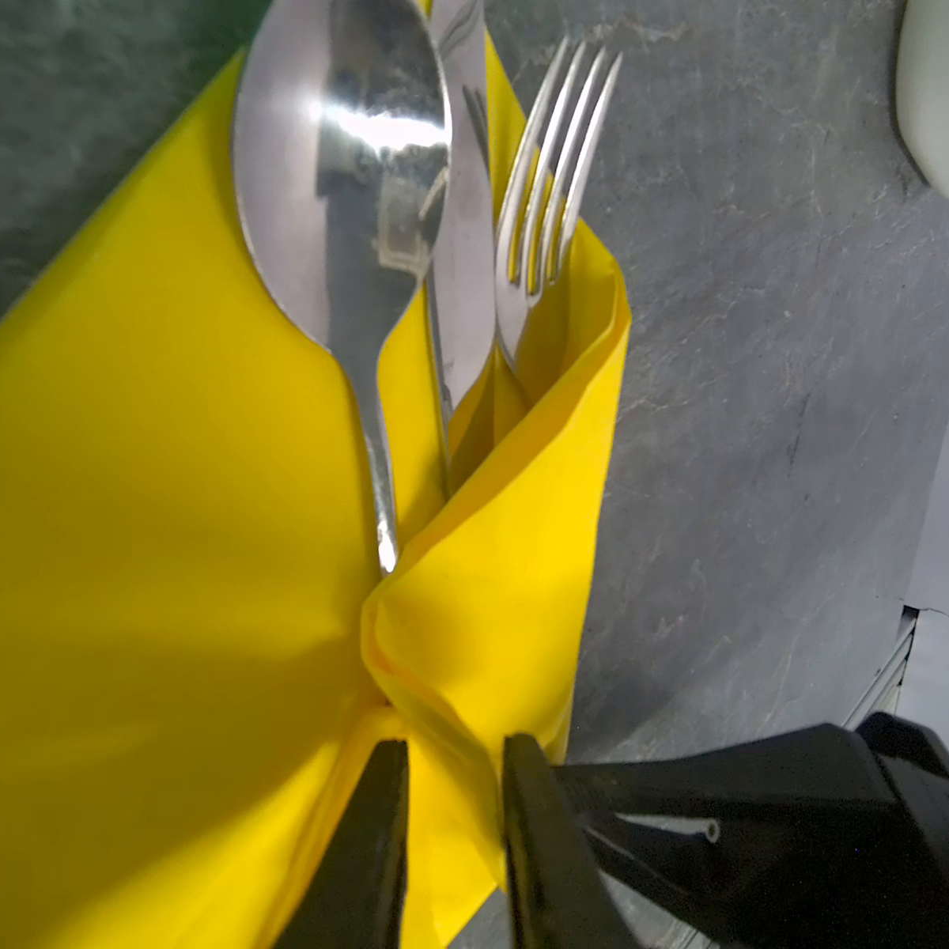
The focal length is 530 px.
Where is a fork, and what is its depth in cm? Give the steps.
Location: (533, 239)
Edge pixels: (502, 349), (586, 44)
Apparent span = sqrt((586 - 502)^2 + (349 - 44)^2) = 316 px
True span: about 6.3 cm
Distance from the camera = focal length * true span / apparent span = 530 * 6.3 / 316 = 10.6 cm
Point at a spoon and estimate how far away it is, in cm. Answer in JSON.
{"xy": [343, 113], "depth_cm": 7.6}
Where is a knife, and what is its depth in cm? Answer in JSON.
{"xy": [459, 285], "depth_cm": 10.1}
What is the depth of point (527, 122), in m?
0.106
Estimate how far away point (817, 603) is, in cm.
30.7
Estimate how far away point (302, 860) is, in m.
0.104
